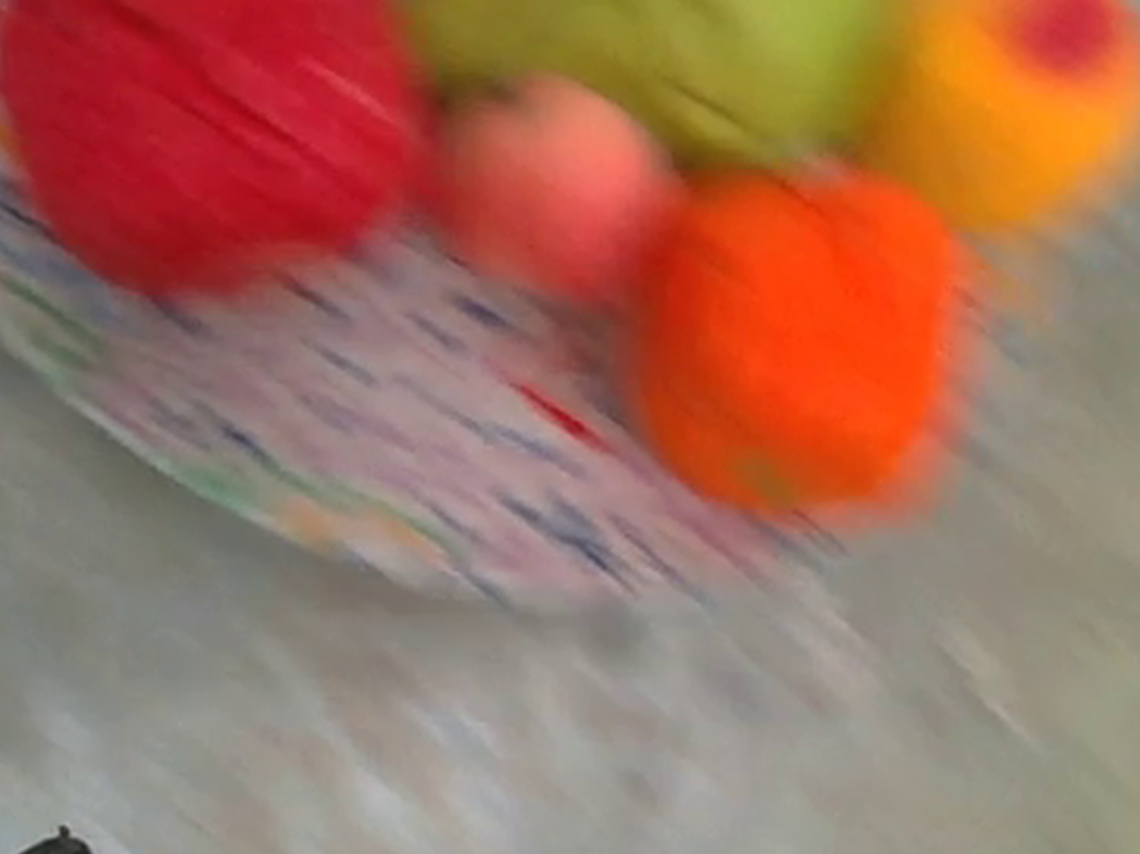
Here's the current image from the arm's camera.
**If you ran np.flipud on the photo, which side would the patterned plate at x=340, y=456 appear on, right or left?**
left

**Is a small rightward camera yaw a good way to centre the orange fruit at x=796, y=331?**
yes

